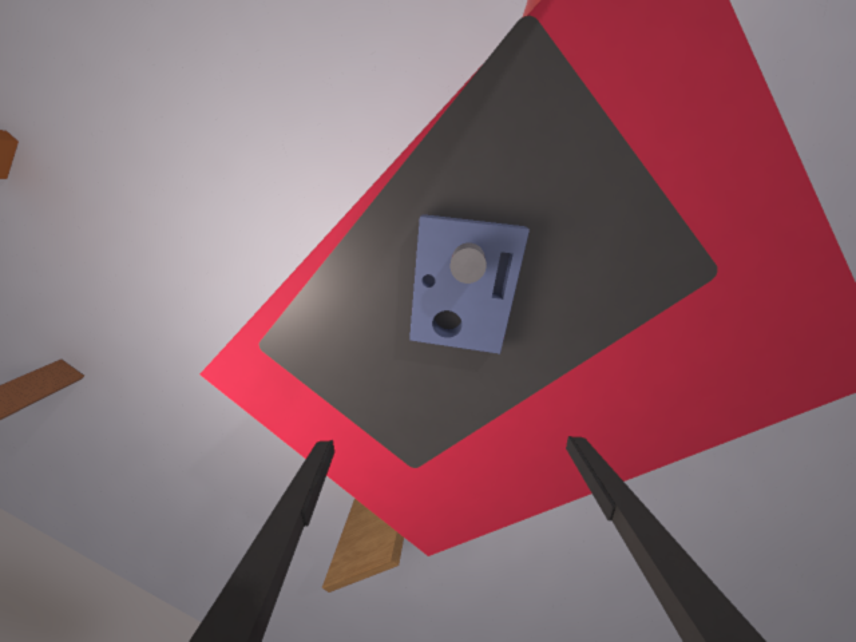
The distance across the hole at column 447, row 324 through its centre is 5.0 cm.
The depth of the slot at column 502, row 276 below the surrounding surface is 2.7 cm.
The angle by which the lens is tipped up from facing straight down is 26 deg.
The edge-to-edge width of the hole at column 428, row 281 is 2.2 cm.
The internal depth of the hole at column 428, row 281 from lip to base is 1.7 cm.
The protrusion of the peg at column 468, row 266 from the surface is 4.1 cm.
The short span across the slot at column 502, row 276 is 1.8 cm.
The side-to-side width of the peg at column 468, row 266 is 4.9 cm.
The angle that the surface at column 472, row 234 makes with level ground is 0 deg.
